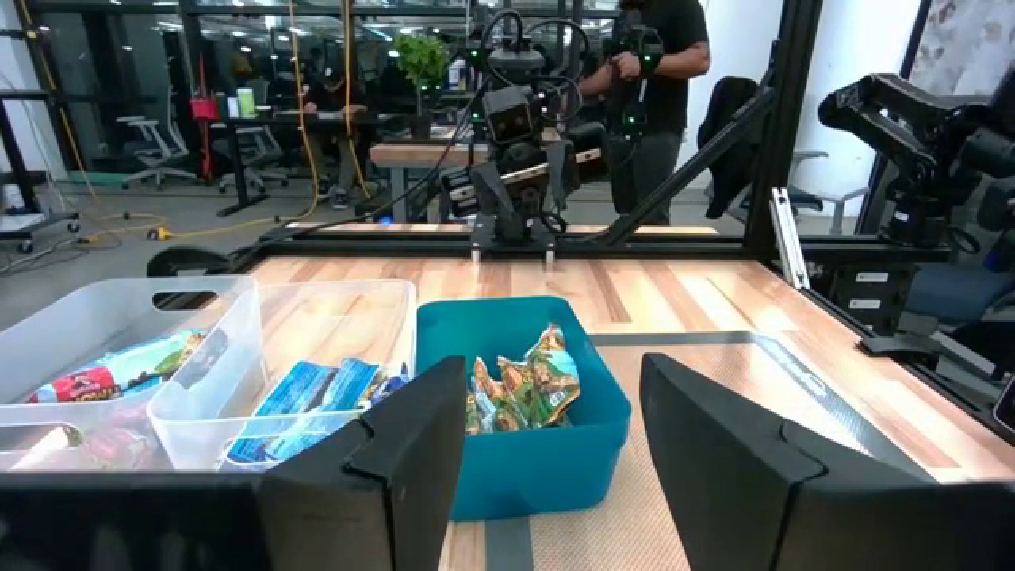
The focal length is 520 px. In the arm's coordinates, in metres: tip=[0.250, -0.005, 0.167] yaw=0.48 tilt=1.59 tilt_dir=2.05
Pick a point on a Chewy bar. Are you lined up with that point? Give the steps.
Chewy bar: pixel (294, 394)
Spot straight below the gripper: below the image
Offset right in the image ≈ -0.168 m
Offset up in the image ≈ 0.231 m
Image right, in the arm's axes = (cos(yaw), sin(yaw)) = (cos(0.48), sin(0.48)) = (0.887, 0.462)
Image up, in the arm's axes = (-sin(yaw), cos(yaw)) = (-0.462, 0.887)
Move = offset right · image right + offset up · image up = -0.168 · (0.887, 0.462) + 0.231 · (-0.462, 0.887) = (-0.256, 0.127) m
Target = tip + move = (0.250, -0.005) + (-0.256, 0.127) = (-0.006, 0.122) m
Length of the move = √((-0.256)² + 0.127²) = 0.286 m
Lined up (within 0.02 m)? 0.286 ≥ 0.02, so no
